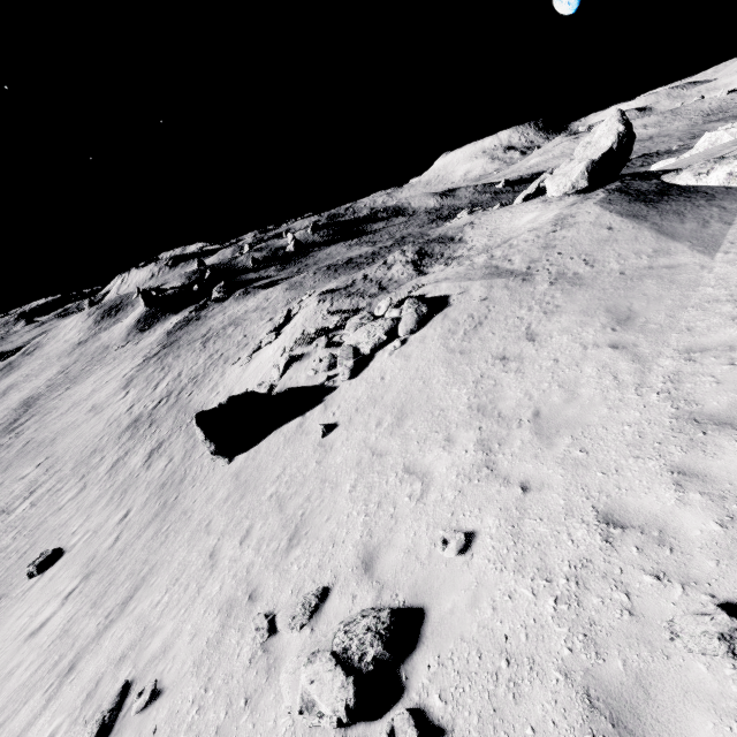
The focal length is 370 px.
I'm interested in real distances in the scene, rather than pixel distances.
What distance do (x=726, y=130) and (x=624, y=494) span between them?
47.0 metres

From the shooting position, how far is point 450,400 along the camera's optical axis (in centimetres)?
982

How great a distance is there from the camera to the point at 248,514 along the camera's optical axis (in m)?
10.8

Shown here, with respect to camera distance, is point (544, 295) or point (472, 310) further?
point (472, 310)

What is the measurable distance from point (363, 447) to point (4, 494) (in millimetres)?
32314

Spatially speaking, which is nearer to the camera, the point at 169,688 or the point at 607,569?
the point at 607,569

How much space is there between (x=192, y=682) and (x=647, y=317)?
39.2 ft

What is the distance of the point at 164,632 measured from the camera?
27.2ft

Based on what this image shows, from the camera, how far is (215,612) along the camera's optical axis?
25.9ft

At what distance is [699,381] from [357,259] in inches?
1801

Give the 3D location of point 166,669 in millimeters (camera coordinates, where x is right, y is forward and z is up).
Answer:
(-3963, 7227, -5905)

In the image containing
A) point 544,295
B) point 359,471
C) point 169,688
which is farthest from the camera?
point 544,295

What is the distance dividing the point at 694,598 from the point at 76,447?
36483 millimetres

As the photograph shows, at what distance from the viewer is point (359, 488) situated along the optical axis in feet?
29.2

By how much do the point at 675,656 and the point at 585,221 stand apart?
46.8 feet

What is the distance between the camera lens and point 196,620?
8.00 m

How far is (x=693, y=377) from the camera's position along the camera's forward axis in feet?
20.6

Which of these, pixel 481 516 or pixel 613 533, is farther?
pixel 481 516

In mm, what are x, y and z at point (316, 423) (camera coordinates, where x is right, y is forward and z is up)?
(-1885, 13258, -1968)

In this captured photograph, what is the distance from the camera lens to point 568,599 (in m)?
4.40

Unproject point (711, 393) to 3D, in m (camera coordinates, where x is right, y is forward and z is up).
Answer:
(5.37, 5.78, -0.39)

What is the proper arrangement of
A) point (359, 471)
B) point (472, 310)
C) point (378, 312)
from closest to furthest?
point (359, 471) → point (472, 310) → point (378, 312)

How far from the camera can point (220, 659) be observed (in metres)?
6.75
